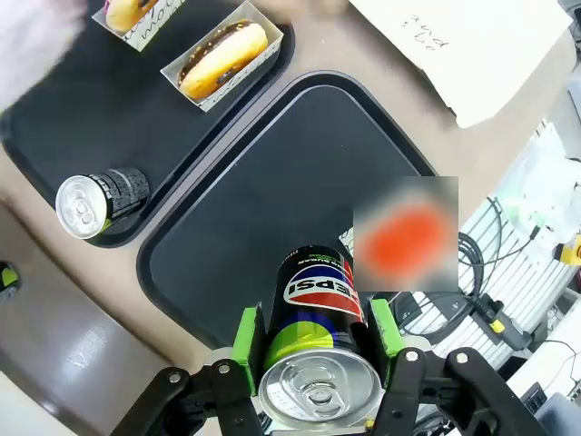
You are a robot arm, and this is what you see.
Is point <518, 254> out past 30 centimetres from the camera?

Yes

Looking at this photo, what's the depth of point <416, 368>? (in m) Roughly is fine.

Depth: 0.09 metres.

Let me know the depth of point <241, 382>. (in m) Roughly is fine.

The depth is 0.09 metres.

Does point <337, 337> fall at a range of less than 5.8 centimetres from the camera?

No

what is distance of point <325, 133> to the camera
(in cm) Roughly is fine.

It's 35 centimetres away.

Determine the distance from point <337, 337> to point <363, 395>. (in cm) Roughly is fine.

Looks like 3 centimetres.

